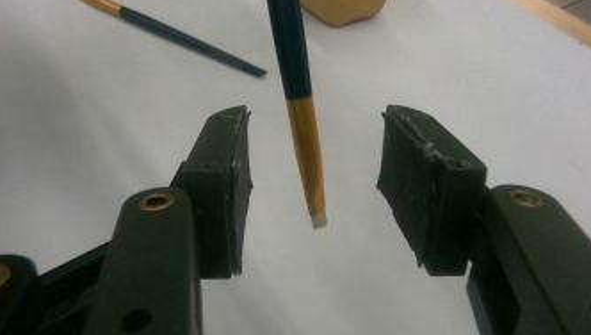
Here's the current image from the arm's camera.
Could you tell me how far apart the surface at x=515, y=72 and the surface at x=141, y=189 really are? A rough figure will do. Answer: 11 inches
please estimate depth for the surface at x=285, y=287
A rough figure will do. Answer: 6 inches
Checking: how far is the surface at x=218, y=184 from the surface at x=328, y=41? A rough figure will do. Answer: 9 inches
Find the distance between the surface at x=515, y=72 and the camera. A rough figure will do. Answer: 11 inches
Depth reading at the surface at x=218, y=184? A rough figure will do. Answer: 3 inches
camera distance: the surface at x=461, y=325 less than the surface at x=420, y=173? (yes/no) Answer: No
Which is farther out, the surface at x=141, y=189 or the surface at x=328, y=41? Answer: The surface at x=328, y=41
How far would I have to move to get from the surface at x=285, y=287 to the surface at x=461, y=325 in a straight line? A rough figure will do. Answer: 3 inches
